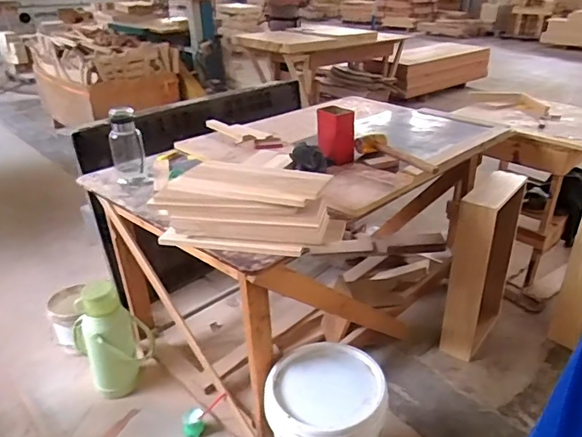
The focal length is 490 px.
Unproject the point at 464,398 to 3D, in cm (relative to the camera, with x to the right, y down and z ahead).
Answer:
(60.1, 62.3, 163.7)

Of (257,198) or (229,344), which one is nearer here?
(257,198)

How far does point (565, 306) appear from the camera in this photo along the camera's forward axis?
1789 mm

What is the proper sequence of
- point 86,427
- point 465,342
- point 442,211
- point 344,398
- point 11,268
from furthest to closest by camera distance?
point 442,211
point 11,268
point 465,342
point 86,427
point 344,398

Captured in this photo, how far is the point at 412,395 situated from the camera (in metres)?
1.64

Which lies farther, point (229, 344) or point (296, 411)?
point (229, 344)

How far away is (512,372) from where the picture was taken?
1.73 m

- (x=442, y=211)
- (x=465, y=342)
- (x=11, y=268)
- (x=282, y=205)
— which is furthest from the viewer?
(x=442, y=211)

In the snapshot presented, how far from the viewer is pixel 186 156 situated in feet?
5.42

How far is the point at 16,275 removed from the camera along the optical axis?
220.5 cm

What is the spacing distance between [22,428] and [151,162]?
0.91 m

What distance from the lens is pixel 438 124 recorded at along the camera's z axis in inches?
76.28

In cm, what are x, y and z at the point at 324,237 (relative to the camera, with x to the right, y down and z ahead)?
(7.7, 4.2, 107.2)

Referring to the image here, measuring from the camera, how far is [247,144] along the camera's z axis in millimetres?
1698

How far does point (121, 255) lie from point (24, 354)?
0.68 m

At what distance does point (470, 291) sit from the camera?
1814 millimetres

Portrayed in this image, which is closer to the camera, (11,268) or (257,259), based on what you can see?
(257,259)

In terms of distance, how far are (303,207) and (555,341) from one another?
1.38m

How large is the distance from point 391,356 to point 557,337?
0.68m

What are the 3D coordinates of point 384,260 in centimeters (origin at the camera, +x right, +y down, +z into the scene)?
(42.4, 19.0, 216.4)

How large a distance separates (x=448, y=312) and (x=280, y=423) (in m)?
0.91

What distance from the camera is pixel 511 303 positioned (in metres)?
2.09

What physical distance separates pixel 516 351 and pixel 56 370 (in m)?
1.74
